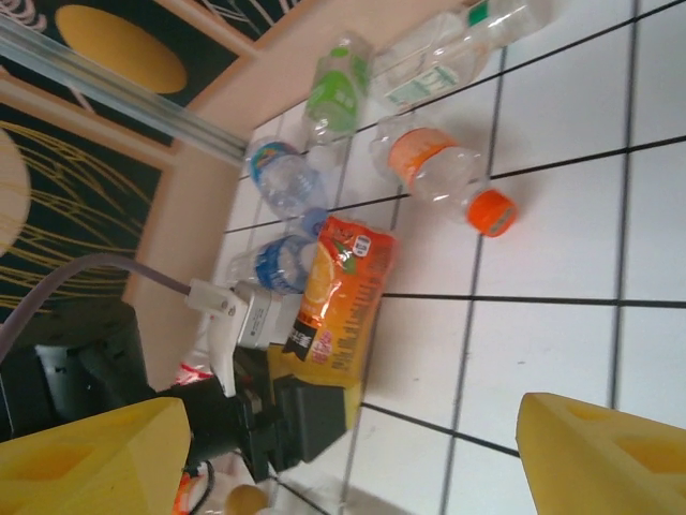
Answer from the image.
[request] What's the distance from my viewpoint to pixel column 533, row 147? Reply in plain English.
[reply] The z-distance from the camera to pixel column 533, row 147 is 13in.
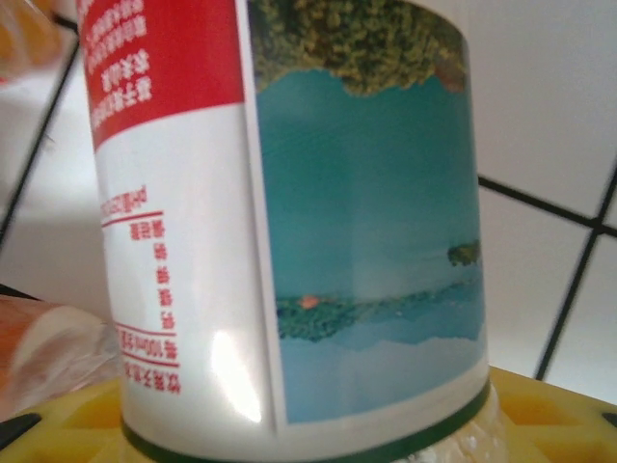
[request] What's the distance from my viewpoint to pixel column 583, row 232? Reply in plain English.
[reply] The z-distance from the camera to pixel column 583, row 232 is 5in.
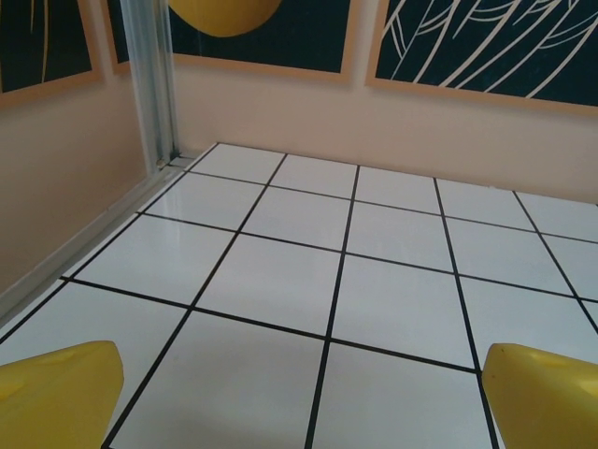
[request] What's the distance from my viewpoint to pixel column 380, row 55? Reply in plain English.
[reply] The z-distance from the camera to pixel column 380, row 55 is 17in.
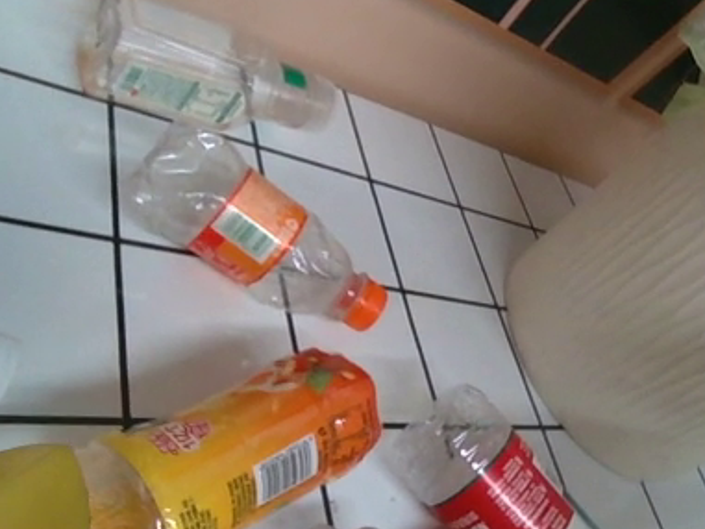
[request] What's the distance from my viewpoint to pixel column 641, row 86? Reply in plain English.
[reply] The z-distance from the camera to pixel column 641, row 86 is 28in.
